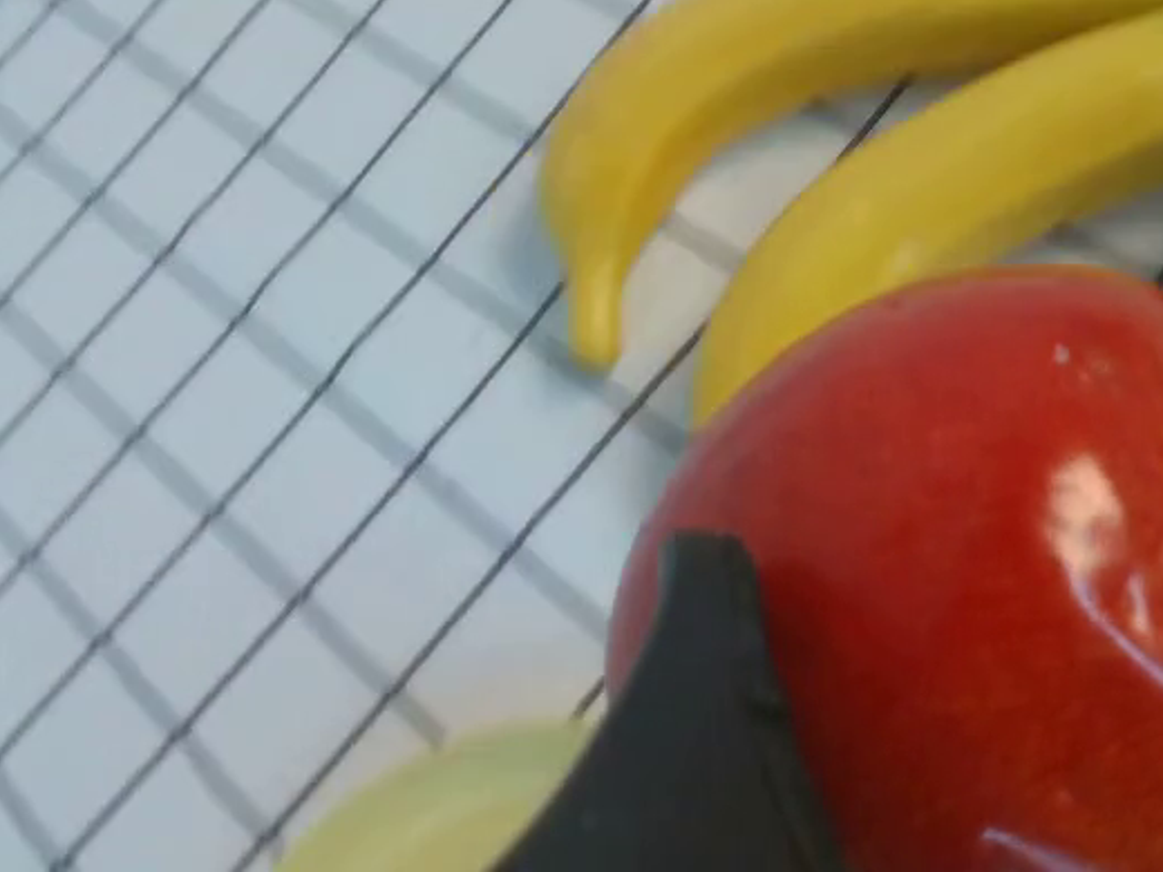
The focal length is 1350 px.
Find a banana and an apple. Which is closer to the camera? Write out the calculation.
Banana: pixel (1128, 106), depth: about 28.1 cm
Apple: pixel (953, 638), depth: about 8.8 cm
Comparison: 8.8 < 28.1
Closer to the camera: apple
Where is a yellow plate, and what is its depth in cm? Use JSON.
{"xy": [448, 814], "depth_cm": 30.8}
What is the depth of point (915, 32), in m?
0.313
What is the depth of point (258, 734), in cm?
34.2
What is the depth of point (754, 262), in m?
0.295
